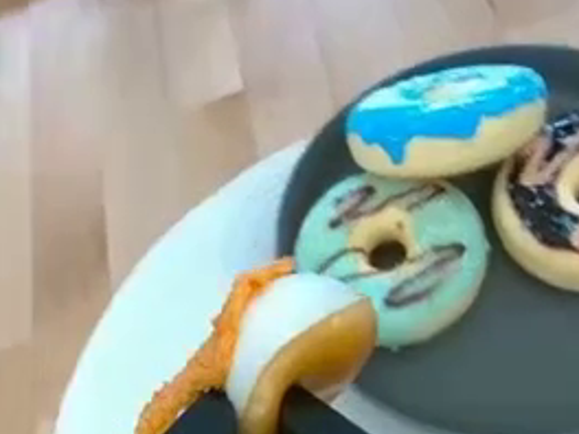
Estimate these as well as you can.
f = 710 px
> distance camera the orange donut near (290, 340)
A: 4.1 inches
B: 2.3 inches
A
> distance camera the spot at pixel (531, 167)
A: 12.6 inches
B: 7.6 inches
A
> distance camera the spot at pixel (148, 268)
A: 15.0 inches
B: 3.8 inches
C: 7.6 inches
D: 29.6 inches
A
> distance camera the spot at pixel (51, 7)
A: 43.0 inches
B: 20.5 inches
B
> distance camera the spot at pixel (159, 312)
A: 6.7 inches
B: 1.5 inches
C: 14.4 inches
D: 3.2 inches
C
